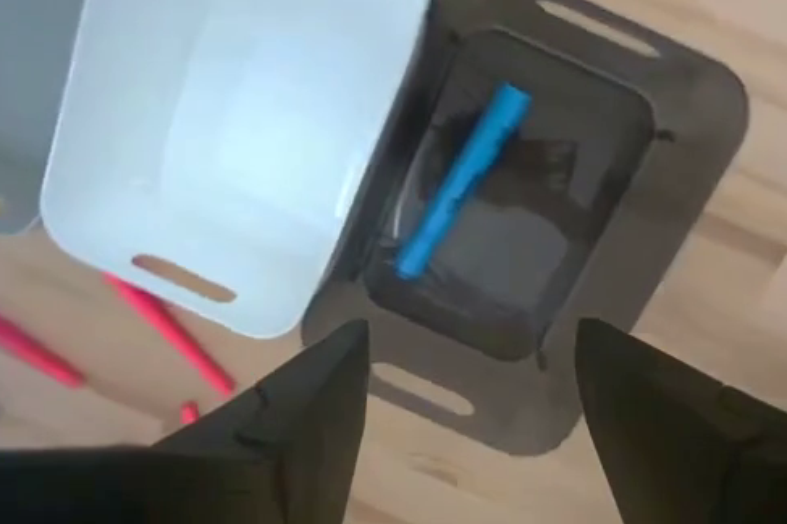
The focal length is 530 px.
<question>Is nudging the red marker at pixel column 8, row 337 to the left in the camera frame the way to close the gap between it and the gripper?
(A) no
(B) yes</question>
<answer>A</answer>
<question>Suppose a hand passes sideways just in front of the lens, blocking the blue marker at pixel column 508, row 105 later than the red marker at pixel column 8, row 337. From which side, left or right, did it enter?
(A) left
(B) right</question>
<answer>A</answer>
